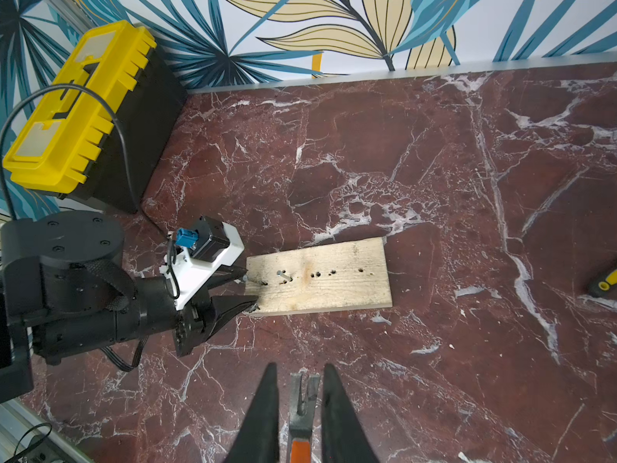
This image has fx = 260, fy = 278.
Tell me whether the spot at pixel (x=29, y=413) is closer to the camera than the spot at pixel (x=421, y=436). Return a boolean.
false
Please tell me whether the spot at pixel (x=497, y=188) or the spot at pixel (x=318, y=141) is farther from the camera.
the spot at pixel (x=318, y=141)
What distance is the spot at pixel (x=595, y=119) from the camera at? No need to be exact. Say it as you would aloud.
thirty-six centimetres
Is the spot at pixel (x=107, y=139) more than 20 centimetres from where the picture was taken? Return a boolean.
true
